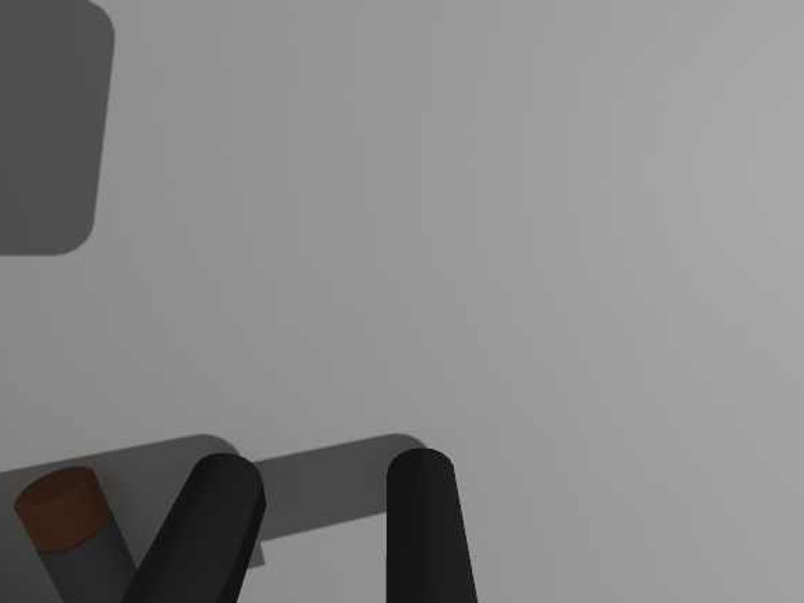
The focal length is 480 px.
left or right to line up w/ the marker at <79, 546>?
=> left
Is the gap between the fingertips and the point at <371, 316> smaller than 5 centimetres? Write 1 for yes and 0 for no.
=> 1
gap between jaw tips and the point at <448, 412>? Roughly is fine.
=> 3 centimetres
